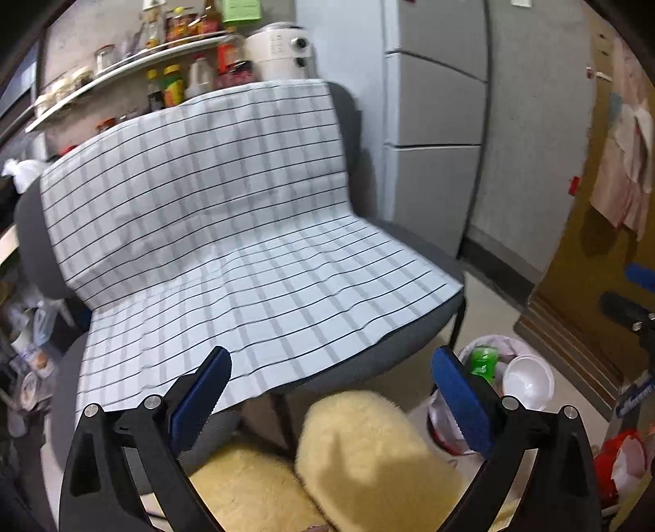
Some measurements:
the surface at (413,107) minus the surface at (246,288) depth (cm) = 10.5
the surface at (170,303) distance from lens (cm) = 39.5
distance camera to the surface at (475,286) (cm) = 104.3
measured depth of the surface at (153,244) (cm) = 40.3
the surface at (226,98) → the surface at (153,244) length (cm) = 32.8
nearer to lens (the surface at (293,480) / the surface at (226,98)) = surface at (293,480)
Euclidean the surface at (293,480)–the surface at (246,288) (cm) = 31.6
